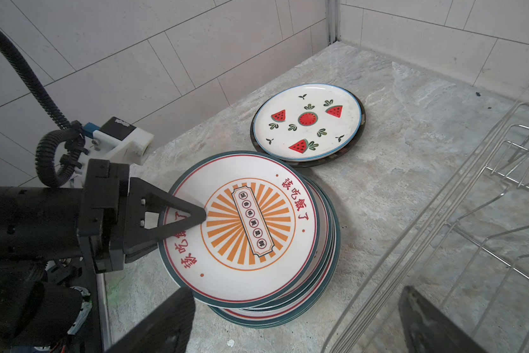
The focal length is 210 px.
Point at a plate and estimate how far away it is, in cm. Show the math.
Pixel: (241, 256)
Edges: (225, 307), (256, 153)
Size in pixels = sqrt((256 - 225)^2 + (307 - 153)^2) = 157 px
Actual size: about 17.4 cm
Depth = focal length * actual size / size in pixels = 210 * 17.4 / 157 = 23.3 cm
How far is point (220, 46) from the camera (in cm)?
51.6
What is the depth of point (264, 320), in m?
0.23
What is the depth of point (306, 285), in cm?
23.5
